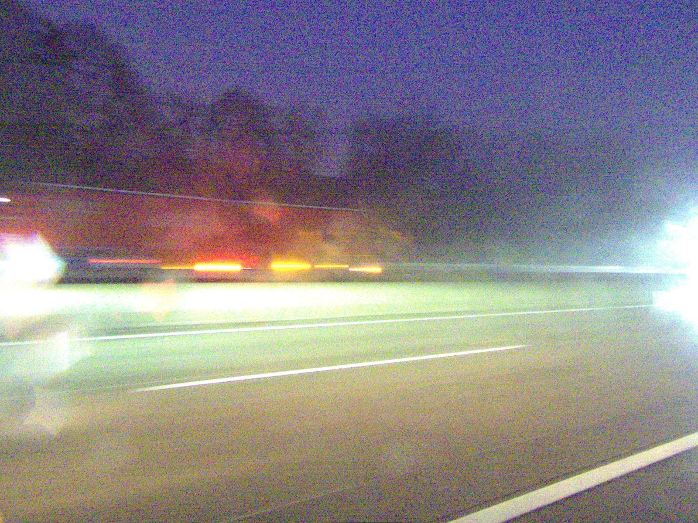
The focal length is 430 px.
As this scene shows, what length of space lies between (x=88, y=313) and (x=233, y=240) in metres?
13.6

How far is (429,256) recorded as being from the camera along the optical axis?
46753 millimetres

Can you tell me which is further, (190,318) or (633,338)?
(190,318)

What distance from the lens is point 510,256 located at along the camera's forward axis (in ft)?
170

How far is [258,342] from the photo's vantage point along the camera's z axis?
785 centimetres

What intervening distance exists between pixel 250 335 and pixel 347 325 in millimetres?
2282

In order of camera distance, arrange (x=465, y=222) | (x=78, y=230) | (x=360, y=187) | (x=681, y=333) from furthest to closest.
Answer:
(x=360, y=187) > (x=465, y=222) > (x=78, y=230) > (x=681, y=333)

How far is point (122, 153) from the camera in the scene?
133 feet

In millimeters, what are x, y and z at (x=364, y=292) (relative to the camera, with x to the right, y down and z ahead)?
(462, 875, 12518)

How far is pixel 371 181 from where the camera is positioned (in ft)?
204

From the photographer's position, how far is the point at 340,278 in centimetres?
1219

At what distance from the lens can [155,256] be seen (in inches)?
696

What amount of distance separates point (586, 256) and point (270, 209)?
51.8 metres

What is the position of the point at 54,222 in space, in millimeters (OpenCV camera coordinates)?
(-12705, -1612, 19377)

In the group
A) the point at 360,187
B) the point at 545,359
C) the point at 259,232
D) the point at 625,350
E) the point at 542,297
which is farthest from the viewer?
the point at 360,187

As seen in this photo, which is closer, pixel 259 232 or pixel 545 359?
pixel 545 359

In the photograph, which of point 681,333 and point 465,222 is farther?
point 465,222

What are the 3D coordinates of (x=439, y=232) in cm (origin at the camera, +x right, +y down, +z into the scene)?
(1102, -344, 5164)

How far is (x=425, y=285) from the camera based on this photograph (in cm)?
1354

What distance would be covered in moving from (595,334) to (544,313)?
12.0ft

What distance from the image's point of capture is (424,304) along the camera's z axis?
13.3m

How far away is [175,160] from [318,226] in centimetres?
3045

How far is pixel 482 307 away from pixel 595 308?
12.3ft
